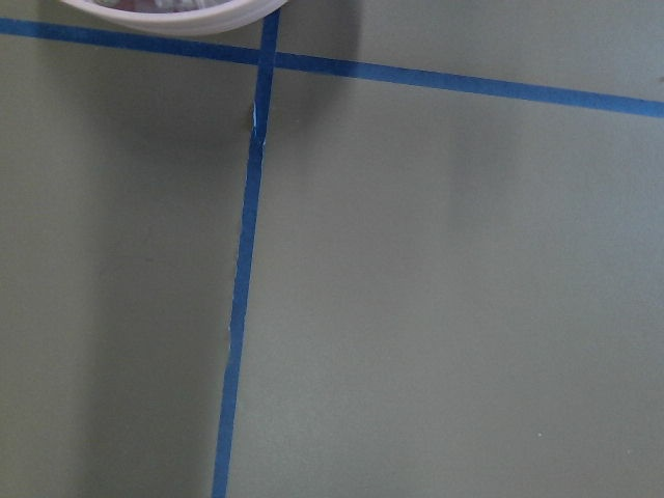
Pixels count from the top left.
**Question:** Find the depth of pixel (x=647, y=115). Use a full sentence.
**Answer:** The image puts pixel (x=647, y=115) at a depth of 12.4 in.

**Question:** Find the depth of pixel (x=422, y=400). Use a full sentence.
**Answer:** The image puts pixel (x=422, y=400) at a depth of 12.8 in.

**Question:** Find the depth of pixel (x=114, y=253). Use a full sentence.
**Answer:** The image puts pixel (x=114, y=253) at a depth of 12.4 in.

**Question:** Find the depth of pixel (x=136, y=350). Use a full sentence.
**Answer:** The image puts pixel (x=136, y=350) at a depth of 12.6 in.

